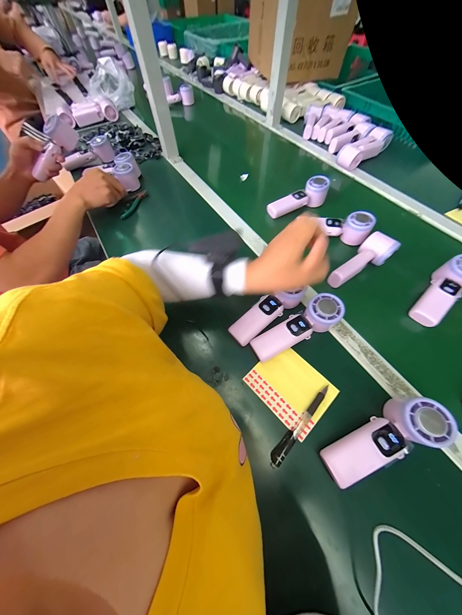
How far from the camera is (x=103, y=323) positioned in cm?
18.2

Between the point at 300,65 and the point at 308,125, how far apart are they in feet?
1.230

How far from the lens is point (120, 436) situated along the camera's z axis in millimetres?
155

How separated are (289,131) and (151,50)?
54.3 centimetres

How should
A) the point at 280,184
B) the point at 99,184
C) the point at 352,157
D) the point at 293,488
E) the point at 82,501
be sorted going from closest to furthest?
the point at 82,501 < the point at 293,488 < the point at 99,184 < the point at 352,157 < the point at 280,184

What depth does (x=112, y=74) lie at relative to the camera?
889 mm

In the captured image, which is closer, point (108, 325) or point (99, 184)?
point (108, 325)

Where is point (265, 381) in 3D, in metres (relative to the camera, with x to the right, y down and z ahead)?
(0.057, 0.124, 0.325)

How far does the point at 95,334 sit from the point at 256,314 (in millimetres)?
244

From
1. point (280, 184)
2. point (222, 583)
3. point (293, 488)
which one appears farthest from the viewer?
point (280, 184)

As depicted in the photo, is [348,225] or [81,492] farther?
[348,225]

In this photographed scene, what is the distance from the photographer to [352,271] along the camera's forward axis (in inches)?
15.43

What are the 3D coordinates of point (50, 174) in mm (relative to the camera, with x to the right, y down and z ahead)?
(-507, -375, 551)

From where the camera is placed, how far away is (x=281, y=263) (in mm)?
259

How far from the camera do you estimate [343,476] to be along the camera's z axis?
24.9 cm

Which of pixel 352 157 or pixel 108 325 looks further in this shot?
pixel 352 157

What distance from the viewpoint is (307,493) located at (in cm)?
40.2

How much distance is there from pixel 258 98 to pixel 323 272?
3.442ft

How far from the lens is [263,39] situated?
33.19 inches

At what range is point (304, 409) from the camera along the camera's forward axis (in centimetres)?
30.3

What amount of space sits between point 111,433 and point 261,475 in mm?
449

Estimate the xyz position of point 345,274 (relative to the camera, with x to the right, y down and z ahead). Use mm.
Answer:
(230, -67, 392)

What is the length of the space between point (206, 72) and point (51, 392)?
5.237 ft
